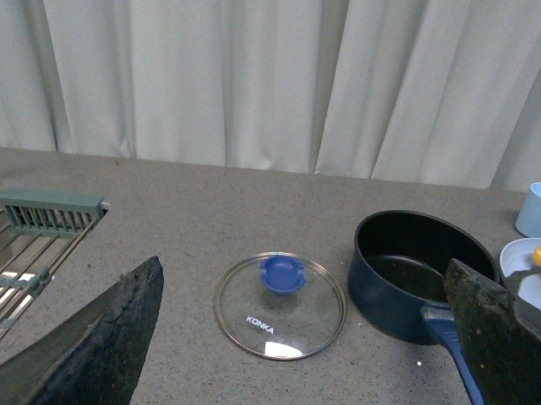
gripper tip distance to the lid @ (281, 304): 35 cm
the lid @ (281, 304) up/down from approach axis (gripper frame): 26 cm down
